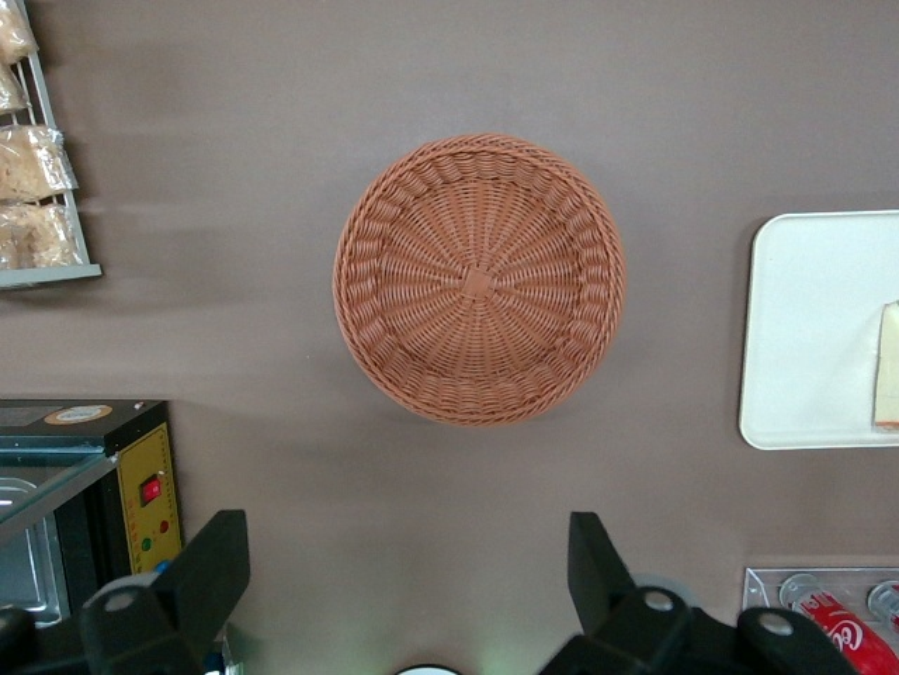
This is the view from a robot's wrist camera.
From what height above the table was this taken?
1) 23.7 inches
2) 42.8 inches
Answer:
1) 23.7 inches
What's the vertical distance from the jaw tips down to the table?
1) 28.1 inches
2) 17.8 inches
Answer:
2) 17.8 inches
